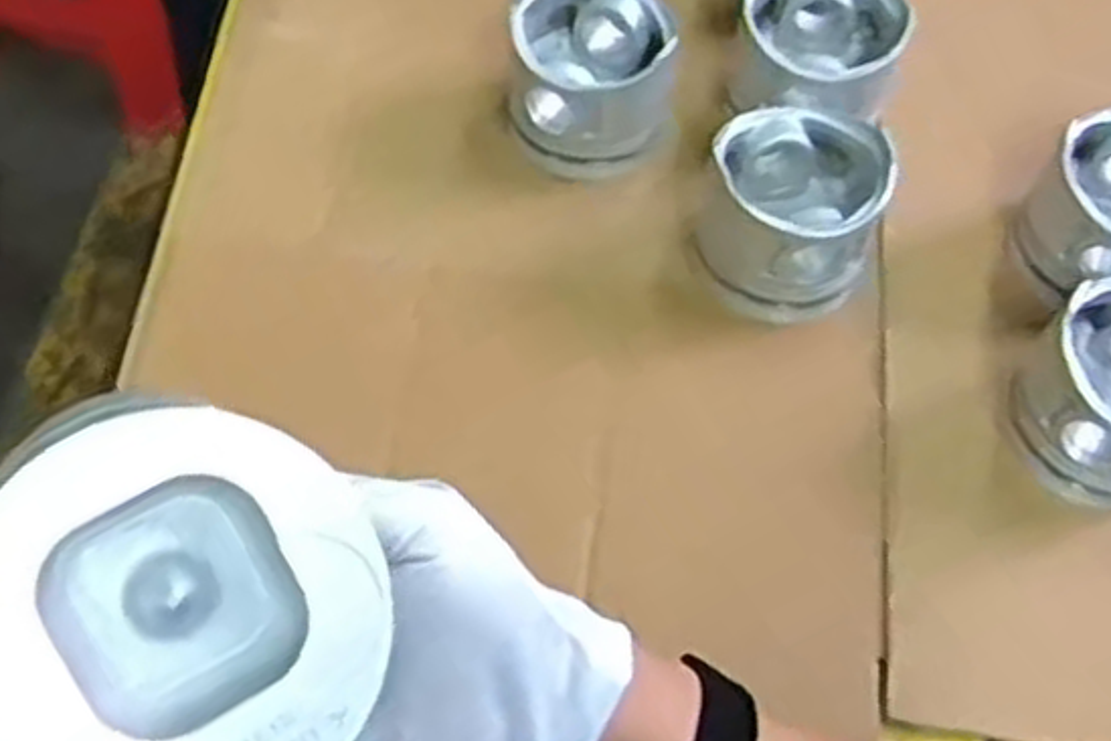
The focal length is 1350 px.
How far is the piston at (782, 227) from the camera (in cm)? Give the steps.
Edge pixels: (792, 107), (792, 322)
Physical span ≈ 12.8 cm
Apparent span = 322 - 107 = 215 px
Distance from the camera = focal length × physical span / apparent span = 1350 × 12.8 / 215 = 80.4 cm
